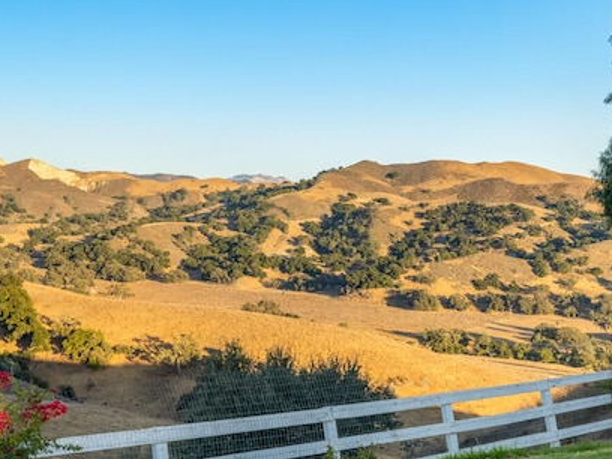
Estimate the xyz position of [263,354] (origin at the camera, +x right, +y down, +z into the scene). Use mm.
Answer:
(-1829, 5357, 30083)

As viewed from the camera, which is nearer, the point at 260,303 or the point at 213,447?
the point at 213,447

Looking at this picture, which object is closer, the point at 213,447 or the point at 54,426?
the point at 213,447

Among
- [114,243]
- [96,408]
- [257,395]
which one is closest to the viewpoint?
[257,395]

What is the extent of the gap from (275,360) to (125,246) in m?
50.8

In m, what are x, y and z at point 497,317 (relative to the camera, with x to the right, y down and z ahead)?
(13.27, 6.11, 49.28)

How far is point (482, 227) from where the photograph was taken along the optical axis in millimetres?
76684

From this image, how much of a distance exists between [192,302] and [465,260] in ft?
91.5

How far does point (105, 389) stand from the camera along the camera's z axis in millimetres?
27193

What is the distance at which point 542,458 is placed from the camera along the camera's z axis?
8.93 metres

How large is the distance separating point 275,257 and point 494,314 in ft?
78.0

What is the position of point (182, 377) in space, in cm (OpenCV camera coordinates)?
(-495, 591, 2805)

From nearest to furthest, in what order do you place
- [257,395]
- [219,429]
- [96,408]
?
[219,429] < [257,395] < [96,408]

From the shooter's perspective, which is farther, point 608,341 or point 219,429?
point 608,341

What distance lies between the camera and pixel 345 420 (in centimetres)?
1541

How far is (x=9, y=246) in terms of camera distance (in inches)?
2643

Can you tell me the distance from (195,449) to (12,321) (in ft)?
72.8

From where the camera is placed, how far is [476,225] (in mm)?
77930

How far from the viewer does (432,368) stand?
2906cm

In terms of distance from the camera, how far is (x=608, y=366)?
34669 millimetres

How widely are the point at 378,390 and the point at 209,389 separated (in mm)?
5804

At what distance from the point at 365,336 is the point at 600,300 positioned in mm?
27680

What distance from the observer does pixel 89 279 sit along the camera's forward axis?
172 feet
